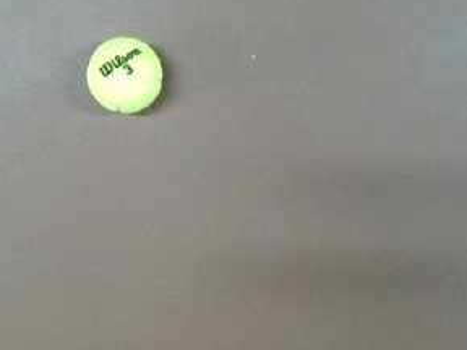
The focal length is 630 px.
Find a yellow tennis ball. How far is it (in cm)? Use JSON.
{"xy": [124, 72], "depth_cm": 55.1}
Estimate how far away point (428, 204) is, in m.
0.627
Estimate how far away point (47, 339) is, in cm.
65.6
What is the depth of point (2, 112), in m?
0.619
